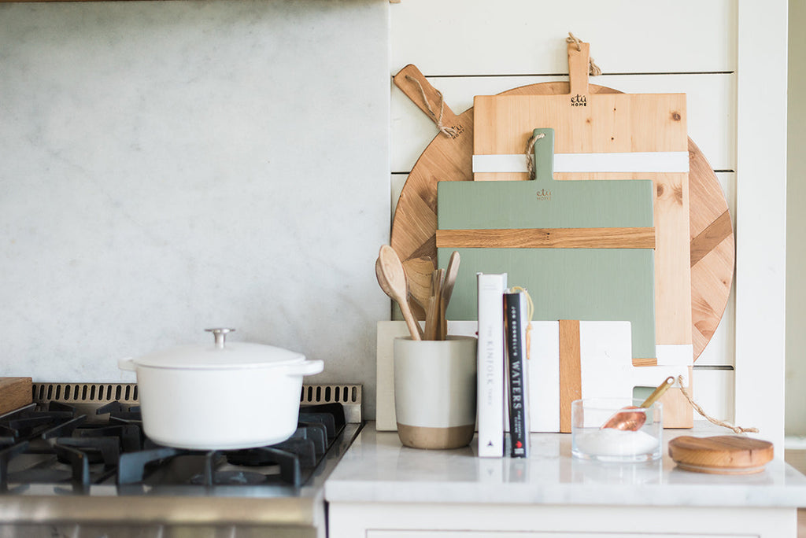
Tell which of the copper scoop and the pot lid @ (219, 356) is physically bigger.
pot lid

